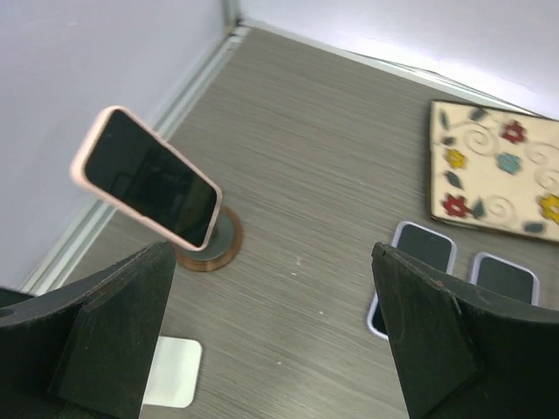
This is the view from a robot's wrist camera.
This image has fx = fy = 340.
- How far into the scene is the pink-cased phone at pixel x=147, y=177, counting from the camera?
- 29.4 cm
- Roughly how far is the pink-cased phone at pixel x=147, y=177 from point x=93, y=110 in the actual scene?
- 21.6 cm
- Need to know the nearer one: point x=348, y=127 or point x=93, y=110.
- point x=93, y=110
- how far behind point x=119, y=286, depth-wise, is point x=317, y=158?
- 39.3 cm
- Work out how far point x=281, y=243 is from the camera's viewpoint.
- 43.1 cm
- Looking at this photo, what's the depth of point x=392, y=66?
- 59.1 cm
